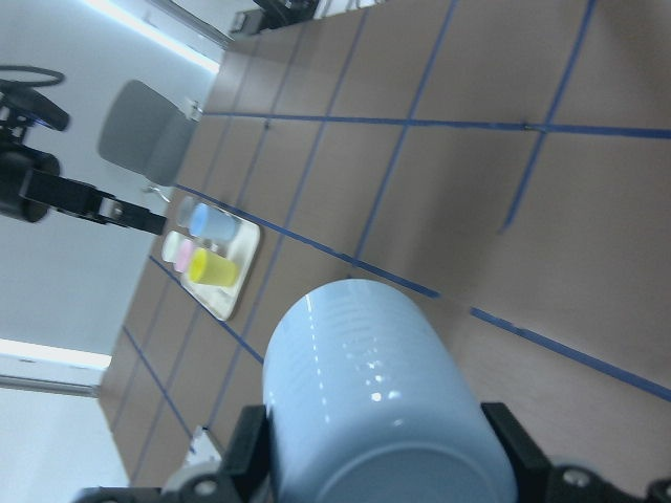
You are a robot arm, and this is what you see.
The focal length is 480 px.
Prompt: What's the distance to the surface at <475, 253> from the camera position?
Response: About 614 mm.

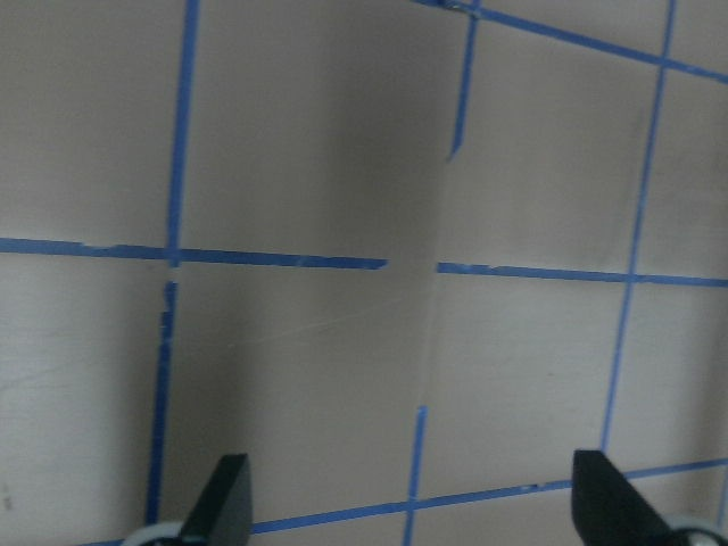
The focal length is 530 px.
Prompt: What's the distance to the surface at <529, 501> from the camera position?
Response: About 628 mm.

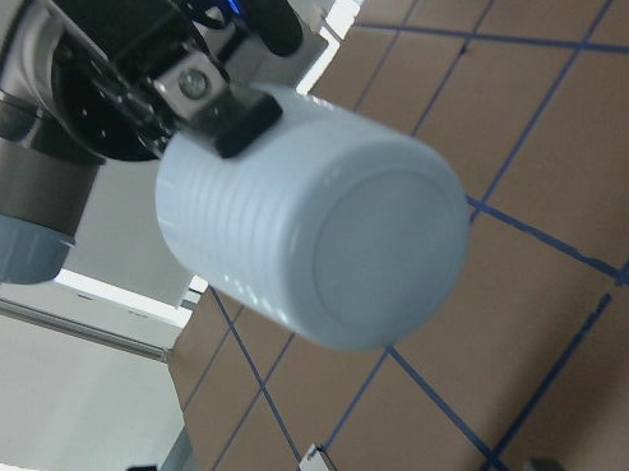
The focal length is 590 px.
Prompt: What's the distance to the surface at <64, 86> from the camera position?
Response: About 276 mm.

